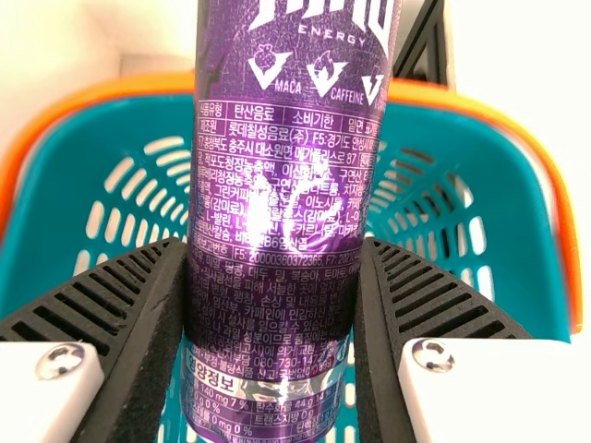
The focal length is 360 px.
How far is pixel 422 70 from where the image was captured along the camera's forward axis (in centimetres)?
31.7

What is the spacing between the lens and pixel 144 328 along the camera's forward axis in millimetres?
80

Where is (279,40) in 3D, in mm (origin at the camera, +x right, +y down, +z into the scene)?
(-4, -40, 81)

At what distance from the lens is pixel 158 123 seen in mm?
218

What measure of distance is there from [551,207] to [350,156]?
14.2 cm

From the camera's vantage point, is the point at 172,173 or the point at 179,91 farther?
the point at 172,173

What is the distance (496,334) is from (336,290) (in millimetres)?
40

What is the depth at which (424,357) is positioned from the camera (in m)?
0.064

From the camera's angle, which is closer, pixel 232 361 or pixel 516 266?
pixel 232 361

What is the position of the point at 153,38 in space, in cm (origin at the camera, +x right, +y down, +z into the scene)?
(-14.8, -18.5, 37.2)

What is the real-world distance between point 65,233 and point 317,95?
0.589ft

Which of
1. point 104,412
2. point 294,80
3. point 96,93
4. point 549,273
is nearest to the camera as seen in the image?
point 104,412

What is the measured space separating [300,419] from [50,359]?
0.068 m

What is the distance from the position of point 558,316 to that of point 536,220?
1.82 inches

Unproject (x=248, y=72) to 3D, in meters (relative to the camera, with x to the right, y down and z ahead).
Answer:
(-0.011, -0.033, 0.084)

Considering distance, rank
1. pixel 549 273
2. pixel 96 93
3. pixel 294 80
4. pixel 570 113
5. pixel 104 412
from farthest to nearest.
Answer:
pixel 570 113
pixel 96 93
pixel 549 273
pixel 294 80
pixel 104 412

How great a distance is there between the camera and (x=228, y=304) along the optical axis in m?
0.096

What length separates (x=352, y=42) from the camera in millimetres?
85

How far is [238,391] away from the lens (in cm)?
9.9

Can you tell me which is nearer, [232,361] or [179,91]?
[232,361]

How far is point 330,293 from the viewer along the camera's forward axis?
9.9 cm

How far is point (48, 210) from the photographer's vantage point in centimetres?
18.7

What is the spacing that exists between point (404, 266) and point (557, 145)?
221 mm
